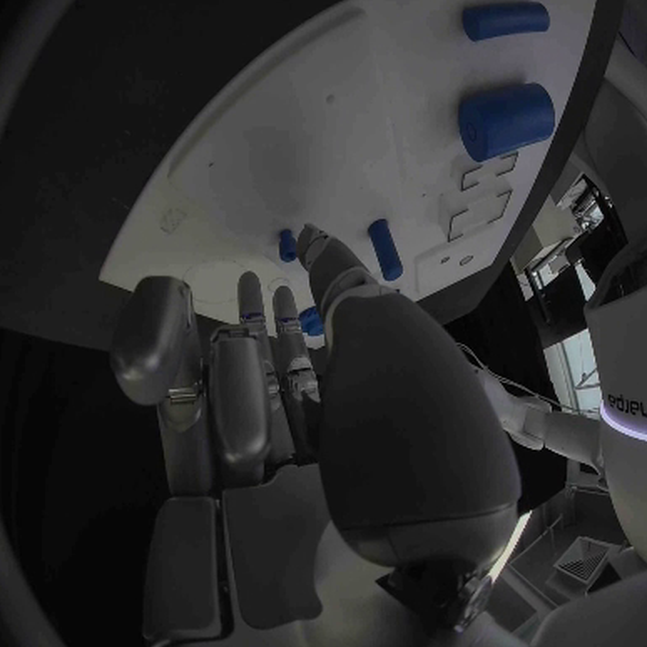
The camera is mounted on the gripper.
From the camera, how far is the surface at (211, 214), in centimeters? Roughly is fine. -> 12 cm
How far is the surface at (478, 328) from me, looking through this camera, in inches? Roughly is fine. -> 49 in
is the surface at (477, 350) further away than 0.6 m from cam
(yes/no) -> Yes
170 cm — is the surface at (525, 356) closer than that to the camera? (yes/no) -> Yes
